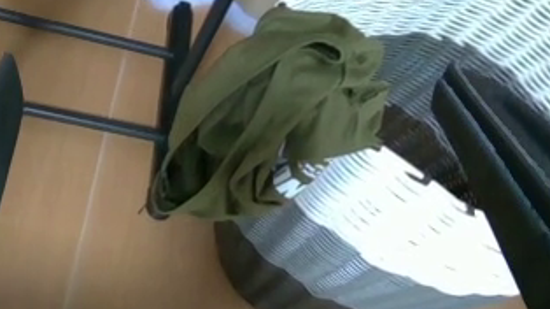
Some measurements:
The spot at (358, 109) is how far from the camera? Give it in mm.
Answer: About 453 mm
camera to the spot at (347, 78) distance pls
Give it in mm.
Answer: About 451 mm
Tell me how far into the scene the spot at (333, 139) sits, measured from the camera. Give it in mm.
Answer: About 436 mm
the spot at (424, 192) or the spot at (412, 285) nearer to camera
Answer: The spot at (424, 192)
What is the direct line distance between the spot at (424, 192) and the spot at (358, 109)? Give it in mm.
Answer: About 78 mm
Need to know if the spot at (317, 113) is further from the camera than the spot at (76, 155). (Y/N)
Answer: N
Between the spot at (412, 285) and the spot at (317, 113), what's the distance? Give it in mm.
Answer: About 220 mm
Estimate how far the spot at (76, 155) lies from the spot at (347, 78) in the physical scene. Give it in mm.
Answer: About 471 mm
